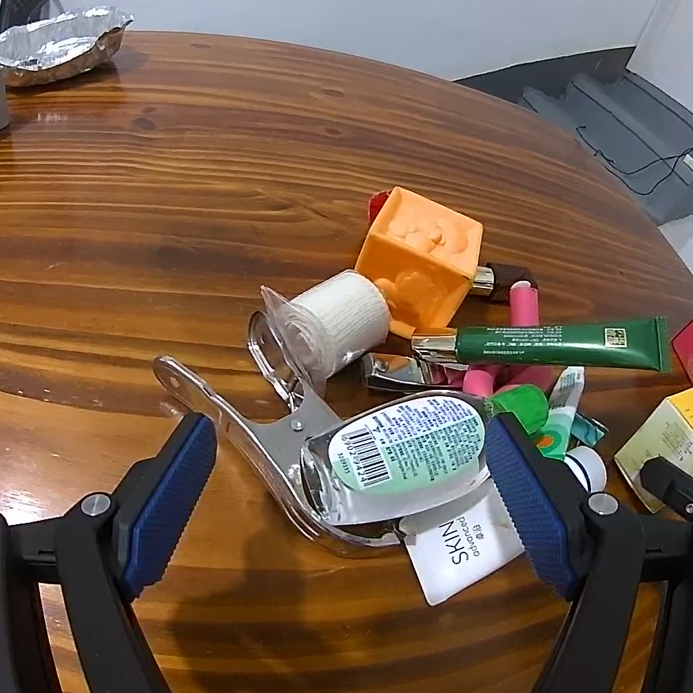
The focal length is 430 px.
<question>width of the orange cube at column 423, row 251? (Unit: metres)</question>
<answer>0.055 m</answer>
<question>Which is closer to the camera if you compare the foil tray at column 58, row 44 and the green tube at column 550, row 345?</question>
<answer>The green tube</answer>
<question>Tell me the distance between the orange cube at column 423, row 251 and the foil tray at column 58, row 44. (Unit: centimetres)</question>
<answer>58.3 cm</answer>
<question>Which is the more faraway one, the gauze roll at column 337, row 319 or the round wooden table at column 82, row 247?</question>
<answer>The round wooden table</answer>
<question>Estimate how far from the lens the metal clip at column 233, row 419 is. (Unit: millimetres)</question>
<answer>145 mm</answer>
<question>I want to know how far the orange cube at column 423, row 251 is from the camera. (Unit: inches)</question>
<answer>7.7 in</answer>
